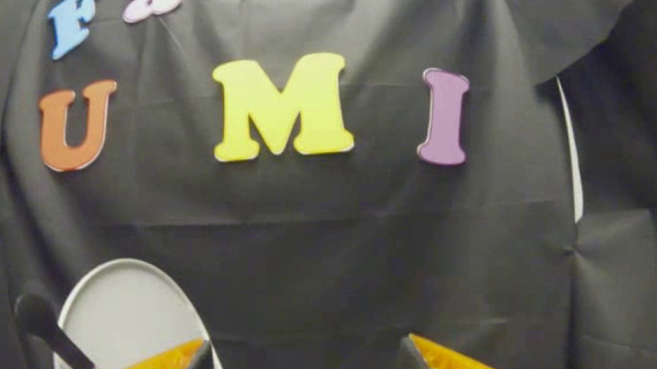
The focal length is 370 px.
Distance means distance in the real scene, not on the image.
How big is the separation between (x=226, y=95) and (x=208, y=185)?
31.1 centimetres

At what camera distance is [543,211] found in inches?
37.57

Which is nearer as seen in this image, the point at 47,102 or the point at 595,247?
the point at 595,247

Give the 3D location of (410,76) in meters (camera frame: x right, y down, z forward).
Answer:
(0.245, -0.368, 1.046)

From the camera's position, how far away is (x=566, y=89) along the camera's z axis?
2.814ft

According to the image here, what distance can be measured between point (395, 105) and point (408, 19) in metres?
0.342

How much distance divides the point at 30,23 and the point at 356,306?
5.806 ft

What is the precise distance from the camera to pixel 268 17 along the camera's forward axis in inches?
41.90

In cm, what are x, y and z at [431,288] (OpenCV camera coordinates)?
(30.6, 35.1, 103.1)

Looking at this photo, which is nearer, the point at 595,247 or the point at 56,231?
the point at 595,247

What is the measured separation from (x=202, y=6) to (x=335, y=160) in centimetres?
75.5

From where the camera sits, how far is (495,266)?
999 mm

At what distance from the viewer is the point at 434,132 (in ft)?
3.387

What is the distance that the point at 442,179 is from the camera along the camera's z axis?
3.404 feet

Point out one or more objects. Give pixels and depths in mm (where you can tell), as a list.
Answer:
- black cloth wall [304, 262]: 1031 mm
- dark rod-like handle [50, 331]

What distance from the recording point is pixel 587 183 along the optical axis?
0.840m

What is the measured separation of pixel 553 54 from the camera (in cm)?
77.7

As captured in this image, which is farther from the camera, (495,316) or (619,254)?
(495,316)
